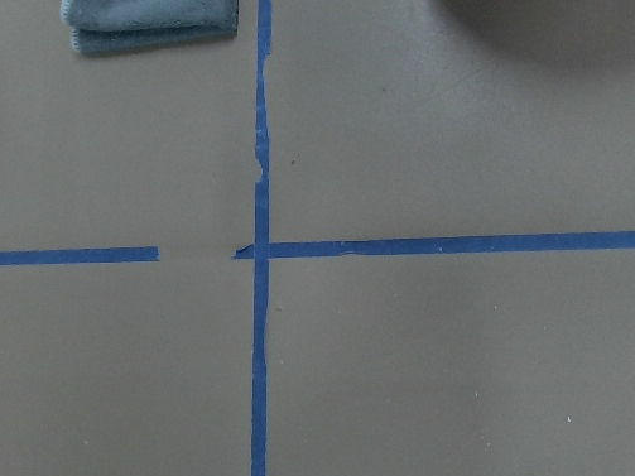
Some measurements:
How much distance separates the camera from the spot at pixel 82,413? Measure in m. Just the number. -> 0.390
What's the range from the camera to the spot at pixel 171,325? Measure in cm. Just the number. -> 38.4
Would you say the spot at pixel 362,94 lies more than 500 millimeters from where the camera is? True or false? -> false
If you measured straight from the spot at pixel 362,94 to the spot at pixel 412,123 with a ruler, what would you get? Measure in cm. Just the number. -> 3.8
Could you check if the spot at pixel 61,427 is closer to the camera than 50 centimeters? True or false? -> true
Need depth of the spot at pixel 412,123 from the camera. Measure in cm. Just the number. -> 36.8
